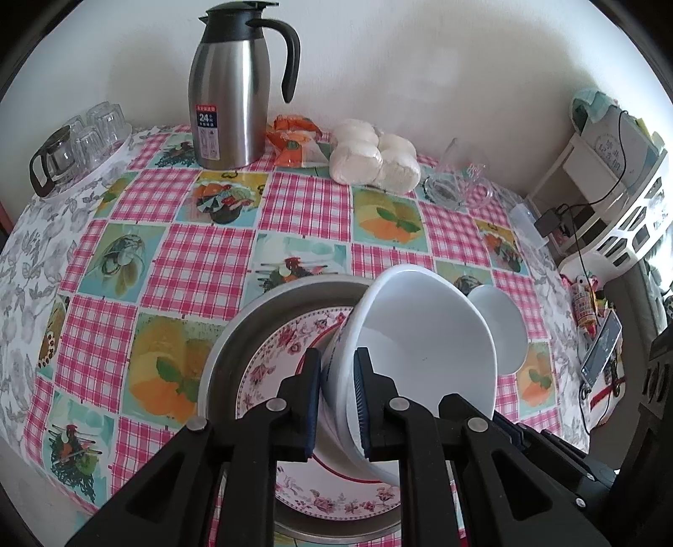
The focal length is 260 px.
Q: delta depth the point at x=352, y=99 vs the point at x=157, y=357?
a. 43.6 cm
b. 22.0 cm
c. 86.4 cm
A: b.
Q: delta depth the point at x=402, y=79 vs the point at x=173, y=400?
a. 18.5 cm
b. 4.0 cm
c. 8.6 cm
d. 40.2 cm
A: a.
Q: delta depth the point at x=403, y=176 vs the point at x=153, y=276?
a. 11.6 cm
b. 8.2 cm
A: a.
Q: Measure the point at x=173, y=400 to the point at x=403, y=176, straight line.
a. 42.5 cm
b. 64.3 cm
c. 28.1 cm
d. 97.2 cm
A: a.
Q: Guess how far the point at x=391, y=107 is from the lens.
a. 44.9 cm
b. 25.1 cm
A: a.
